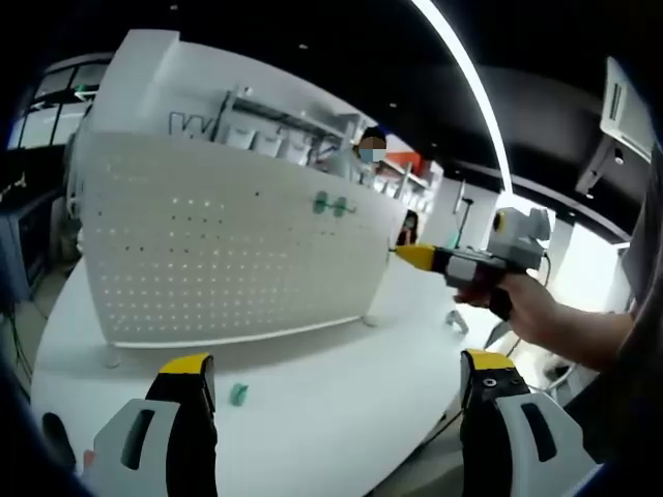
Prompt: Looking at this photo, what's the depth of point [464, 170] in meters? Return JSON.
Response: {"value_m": 4.451}

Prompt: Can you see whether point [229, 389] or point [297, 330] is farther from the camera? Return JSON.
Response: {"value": "point [297, 330]"}

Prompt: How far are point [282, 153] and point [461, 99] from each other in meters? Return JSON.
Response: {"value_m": 2.500}

